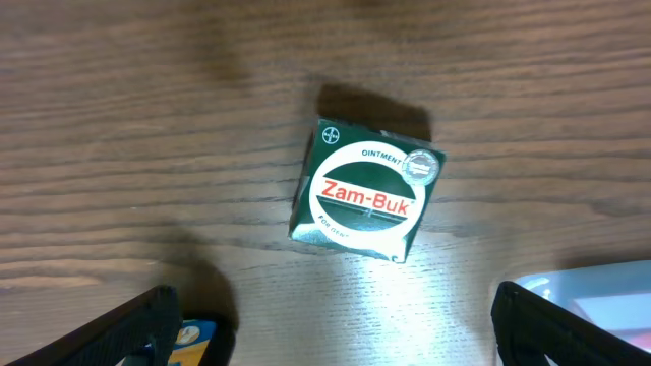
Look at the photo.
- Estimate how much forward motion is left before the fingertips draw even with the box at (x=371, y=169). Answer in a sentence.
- Counting only the direction the gripper points, the box at (x=371, y=169) is ahead of the jaw tips by 6.9 cm.
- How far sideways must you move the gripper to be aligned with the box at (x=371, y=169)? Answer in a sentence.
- The side-to-side move that centers the gripper on the box at (x=371, y=169) is 2.1 cm to the right.
